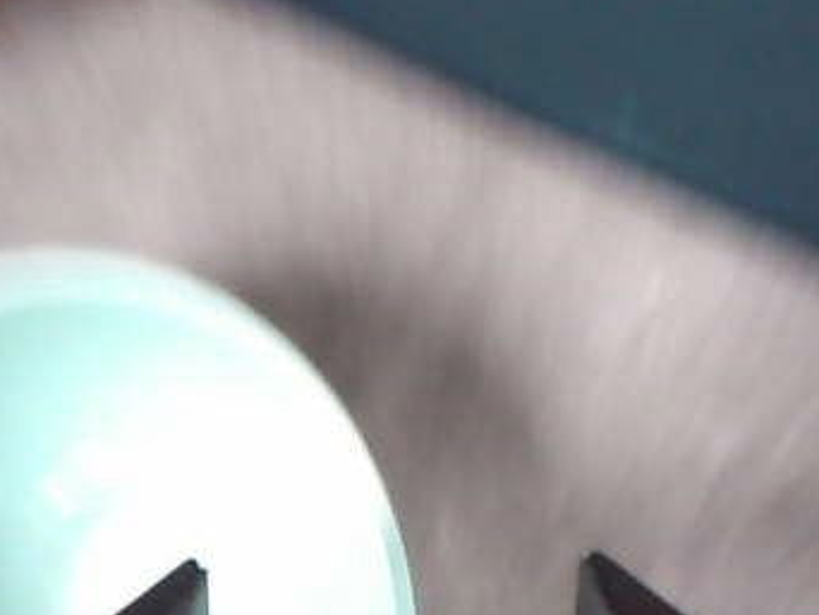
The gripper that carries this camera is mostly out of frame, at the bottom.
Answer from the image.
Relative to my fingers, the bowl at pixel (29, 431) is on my left.
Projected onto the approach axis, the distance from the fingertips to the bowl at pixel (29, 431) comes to 8.4 centimeters.
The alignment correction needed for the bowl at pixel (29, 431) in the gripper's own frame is 7.0 centimeters to the left and 2.1 centimeters down.
